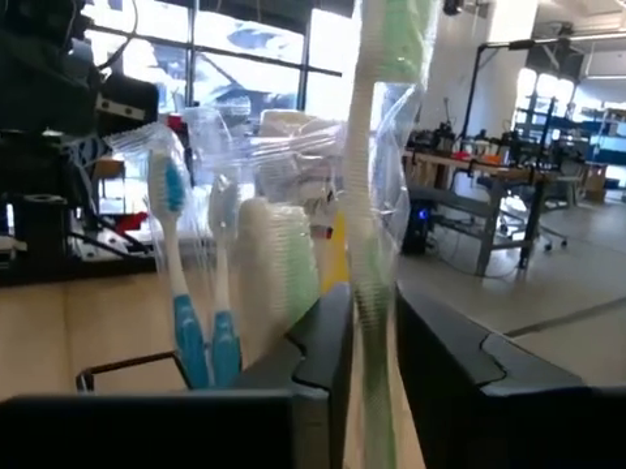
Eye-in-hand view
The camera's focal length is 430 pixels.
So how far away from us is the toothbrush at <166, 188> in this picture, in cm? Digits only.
17.7
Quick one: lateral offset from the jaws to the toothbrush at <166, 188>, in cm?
left 8.3
